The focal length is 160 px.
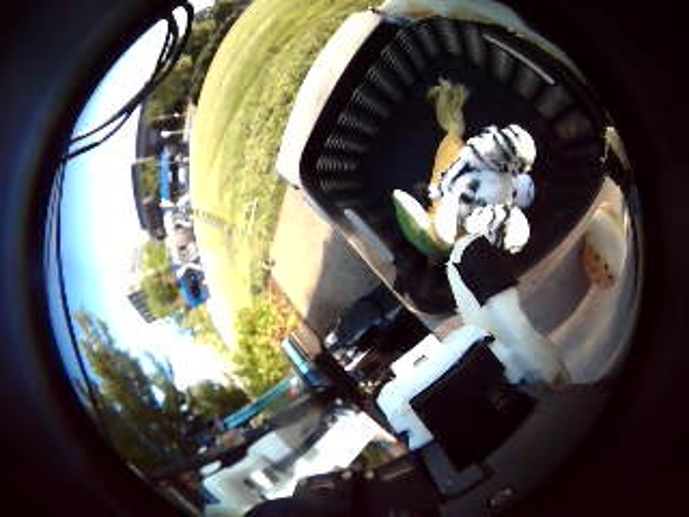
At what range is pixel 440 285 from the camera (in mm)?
209

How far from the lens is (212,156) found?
8.262 ft

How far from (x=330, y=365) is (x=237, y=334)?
1.898 m

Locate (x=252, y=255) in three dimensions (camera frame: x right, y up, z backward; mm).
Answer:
(-1311, -16, -2200)

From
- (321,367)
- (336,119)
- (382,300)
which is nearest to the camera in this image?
(336,119)

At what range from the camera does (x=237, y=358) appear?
1.673m

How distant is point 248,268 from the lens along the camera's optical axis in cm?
247.5

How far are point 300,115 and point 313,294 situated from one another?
4.671ft

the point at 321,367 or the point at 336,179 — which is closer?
the point at 336,179

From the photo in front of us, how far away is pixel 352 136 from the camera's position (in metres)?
0.234

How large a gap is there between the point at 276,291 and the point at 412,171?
221.8 cm

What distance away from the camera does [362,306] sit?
2.205 ft

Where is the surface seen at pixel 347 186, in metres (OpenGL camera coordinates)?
(0.009, 0.124, -0.286)

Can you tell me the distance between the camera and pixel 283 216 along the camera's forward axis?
1504mm

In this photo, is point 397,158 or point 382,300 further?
point 382,300

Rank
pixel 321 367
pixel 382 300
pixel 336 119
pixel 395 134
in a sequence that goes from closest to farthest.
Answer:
pixel 336 119, pixel 395 134, pixel 321 367, pixel 382 300

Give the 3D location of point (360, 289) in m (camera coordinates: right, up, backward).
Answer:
(0.125, -0.254, -1.149)

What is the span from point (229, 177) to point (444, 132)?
302.3cm

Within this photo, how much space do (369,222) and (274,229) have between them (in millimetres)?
1639

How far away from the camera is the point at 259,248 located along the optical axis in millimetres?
1995

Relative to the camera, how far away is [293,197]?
51.93 inches

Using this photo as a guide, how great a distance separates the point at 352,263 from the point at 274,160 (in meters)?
1.173

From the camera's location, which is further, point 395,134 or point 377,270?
point 395,134
